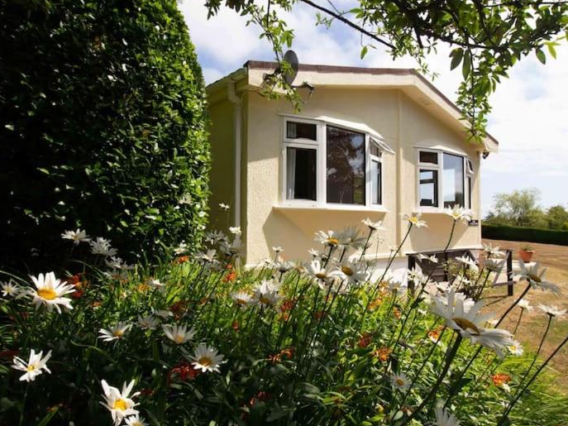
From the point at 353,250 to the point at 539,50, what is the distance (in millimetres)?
1749

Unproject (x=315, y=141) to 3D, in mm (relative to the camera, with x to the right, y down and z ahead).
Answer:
(606, -1332, 7451)

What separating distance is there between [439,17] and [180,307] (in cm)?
247

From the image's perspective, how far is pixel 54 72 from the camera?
12.5 feet

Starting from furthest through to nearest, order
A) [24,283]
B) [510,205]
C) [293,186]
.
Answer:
[510,205]
[293,186]
[24,283]

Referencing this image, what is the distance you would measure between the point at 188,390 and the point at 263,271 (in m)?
2.71

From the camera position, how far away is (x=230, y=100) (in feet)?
23.7

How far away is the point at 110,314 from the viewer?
2.62 m

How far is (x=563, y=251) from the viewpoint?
22.8m

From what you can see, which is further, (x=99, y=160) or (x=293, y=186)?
(x=293, y=186)

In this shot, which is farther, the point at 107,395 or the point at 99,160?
the point at 99,160

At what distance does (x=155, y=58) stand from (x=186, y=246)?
6.43 feet

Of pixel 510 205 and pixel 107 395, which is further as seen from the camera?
pixel 510 205

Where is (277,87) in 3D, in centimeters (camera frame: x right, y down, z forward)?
(-8, -198, 641)

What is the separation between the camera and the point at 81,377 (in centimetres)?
177

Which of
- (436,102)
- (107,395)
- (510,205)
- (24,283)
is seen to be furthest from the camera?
(510,205)

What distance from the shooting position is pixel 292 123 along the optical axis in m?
7.42

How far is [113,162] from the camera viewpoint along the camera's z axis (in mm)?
3864

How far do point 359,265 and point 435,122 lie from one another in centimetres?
909

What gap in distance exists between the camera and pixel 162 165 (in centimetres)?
420

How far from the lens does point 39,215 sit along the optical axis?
12.1 feet

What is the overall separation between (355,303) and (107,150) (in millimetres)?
2628

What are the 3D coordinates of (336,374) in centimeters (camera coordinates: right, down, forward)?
(30, 90, 221)
